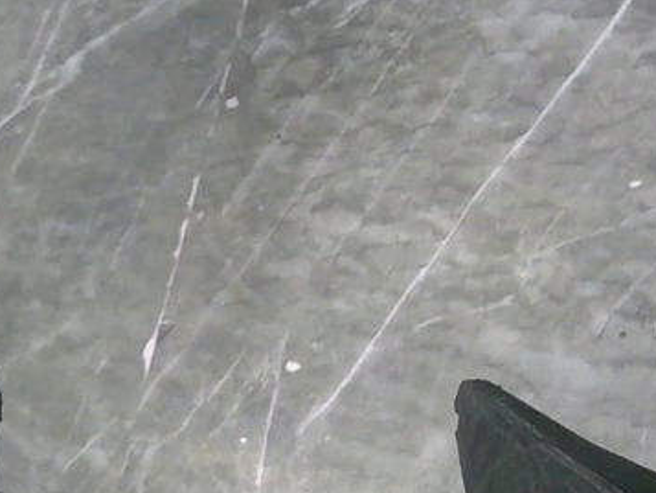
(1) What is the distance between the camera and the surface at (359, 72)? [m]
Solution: 0.392 m
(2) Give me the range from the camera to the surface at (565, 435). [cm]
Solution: 11.1 cm
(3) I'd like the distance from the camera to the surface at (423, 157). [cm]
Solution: 37.3 cm
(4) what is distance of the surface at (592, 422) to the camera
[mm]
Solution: 327 mm
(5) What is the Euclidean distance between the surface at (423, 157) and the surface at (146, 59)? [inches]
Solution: 7.0 in
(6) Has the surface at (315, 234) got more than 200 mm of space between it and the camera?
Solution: yes
